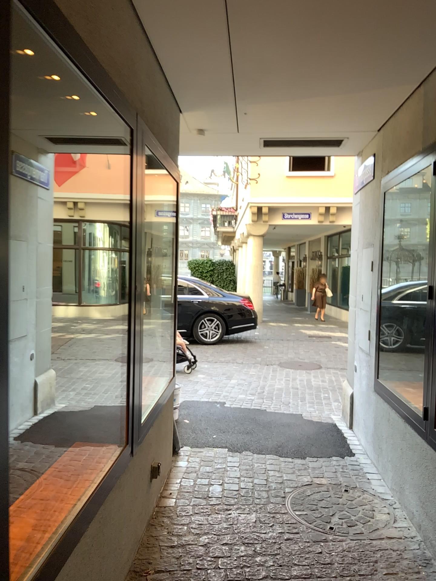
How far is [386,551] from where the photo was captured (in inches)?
102

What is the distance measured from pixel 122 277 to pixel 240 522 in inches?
65.1

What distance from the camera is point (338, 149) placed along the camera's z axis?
4508mm

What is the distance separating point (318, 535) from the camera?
2732 mm

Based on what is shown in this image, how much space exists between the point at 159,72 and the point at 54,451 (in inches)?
80.7

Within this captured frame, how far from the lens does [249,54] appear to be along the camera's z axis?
2512 millimetres

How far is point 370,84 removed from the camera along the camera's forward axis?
9.48 feet

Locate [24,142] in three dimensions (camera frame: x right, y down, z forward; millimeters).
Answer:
(-699, -525, 1750)

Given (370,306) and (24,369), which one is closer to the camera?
(24,369)

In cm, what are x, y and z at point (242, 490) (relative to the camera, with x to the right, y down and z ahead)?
(16, 135, 326)

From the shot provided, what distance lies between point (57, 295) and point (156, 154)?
1.06 metres

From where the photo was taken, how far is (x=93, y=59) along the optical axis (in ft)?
5.36

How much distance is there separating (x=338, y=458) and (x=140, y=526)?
184cm

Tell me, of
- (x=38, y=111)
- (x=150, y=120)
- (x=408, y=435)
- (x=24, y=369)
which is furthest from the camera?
(x=408, y=435)

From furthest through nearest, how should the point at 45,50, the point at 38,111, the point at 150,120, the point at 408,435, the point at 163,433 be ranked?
the point at 163,433
the point at 408,435
the point at 150,120
the point at 38,111
the point at 45,50

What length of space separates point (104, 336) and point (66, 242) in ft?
1.55

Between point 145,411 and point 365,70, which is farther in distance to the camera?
point 145,411

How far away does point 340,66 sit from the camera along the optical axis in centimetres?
263

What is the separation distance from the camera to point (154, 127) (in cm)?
269

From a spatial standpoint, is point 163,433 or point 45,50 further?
point 163,433

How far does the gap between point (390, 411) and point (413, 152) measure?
1691mm

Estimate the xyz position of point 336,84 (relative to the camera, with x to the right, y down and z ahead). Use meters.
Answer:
(0.70, -1.22, 2.89)

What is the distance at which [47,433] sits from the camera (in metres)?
1.98
